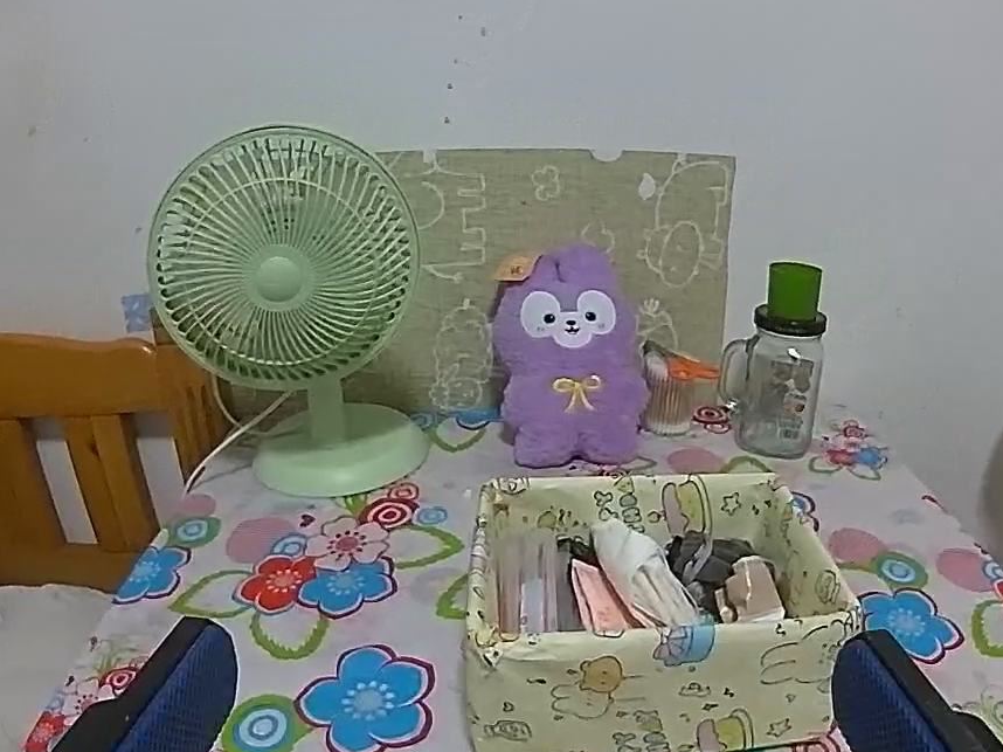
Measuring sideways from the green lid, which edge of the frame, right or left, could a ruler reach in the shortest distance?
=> right
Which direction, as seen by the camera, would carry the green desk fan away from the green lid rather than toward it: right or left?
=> left
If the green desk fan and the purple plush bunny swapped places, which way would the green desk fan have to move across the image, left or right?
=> right
